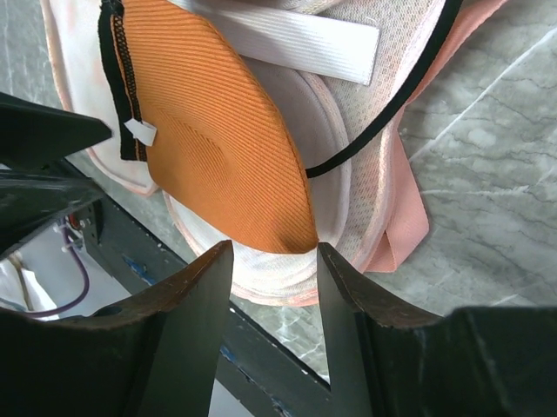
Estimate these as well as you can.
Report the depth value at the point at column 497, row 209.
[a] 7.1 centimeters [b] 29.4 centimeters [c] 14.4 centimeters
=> [c]
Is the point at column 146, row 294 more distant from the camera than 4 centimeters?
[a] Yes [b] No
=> [a]
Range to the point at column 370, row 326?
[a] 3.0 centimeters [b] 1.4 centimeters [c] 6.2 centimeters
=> [c]
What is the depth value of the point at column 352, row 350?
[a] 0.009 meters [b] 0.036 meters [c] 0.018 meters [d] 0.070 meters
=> [d]
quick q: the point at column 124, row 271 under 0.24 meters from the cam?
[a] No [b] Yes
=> [a]
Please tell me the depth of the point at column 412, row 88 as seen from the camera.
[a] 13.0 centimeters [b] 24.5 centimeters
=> [a]
